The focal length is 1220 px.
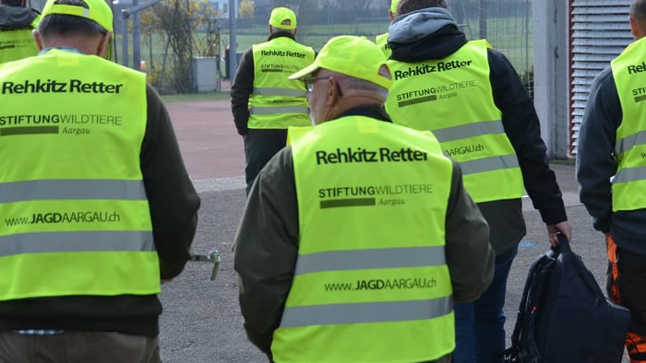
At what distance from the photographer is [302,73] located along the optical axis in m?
3.57

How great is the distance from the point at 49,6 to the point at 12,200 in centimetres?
65

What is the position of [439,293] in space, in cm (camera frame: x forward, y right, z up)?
(345, 33, -32)

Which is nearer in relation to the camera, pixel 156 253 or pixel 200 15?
pixel 156 253

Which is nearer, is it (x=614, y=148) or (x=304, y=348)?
(x=304, y=348)

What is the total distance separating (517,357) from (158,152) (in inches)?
82.6

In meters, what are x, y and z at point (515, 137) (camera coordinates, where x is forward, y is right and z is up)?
(5.08, 0.80, 0.18)

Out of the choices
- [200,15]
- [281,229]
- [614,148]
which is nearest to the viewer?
[281,229]

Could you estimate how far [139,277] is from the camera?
11.5 ft

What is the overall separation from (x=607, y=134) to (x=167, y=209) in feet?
7.27

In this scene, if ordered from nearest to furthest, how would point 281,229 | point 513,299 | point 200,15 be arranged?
point 281,229 < point 513,299 < point 200,15

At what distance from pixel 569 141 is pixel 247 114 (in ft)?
22.0

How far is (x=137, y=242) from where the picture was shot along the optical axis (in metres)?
3.51

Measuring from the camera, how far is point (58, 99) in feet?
11.3

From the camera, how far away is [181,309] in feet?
26.4

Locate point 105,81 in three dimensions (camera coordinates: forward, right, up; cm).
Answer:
(352, -63, 29)

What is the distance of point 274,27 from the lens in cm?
1057

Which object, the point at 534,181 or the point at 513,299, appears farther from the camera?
the point at 513,299

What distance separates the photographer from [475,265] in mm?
3490

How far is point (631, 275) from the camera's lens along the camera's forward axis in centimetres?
505

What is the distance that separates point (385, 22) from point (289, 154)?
53373mm

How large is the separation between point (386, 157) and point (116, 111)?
780 mm

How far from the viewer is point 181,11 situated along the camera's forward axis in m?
40.1
